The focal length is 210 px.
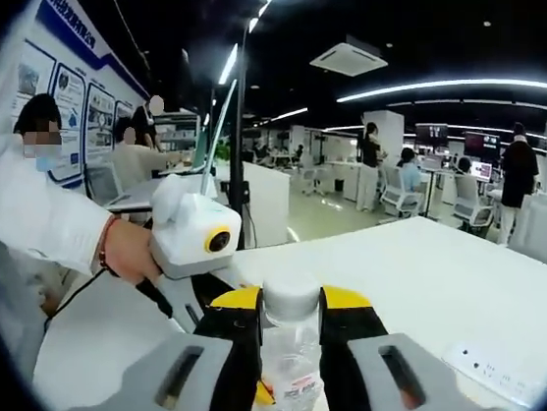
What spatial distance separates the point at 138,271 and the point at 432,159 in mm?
3588

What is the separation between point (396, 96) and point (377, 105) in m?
0.741

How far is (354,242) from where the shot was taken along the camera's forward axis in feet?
1.817

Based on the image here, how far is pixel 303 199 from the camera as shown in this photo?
14.029ft

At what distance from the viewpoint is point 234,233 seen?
0.178 metres

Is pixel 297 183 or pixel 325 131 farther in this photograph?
pixel 325 131

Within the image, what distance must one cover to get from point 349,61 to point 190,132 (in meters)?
3.906

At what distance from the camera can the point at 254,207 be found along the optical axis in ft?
6.401

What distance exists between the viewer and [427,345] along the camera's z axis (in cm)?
18.2

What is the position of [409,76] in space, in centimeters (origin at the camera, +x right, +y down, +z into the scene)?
(250.5, -239.6, 268.7)

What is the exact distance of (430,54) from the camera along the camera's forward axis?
5.743 ft

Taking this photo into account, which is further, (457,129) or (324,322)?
(457,129)

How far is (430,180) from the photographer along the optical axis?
2.611 meters

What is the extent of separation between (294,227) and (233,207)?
221.0 cm

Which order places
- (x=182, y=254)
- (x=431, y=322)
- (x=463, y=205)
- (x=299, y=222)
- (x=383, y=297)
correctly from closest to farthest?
(x=182, y=254), (x=431, y=322), (x=383, y=297), (x=463, y=205), (x=299, y=222)

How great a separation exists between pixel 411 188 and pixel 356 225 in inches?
37.33

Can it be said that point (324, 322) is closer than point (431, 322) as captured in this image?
Yes

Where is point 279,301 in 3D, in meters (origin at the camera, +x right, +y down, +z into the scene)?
(0.003, 0.052, 0.104)

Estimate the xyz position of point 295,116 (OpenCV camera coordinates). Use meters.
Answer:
(0.554, -2.347, 5.109)

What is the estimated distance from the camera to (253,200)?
6.381 ft

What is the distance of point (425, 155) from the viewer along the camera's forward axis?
2.597 metres

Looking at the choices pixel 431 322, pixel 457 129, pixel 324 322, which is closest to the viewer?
pixel 324 322

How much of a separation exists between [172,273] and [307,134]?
214.97 inches
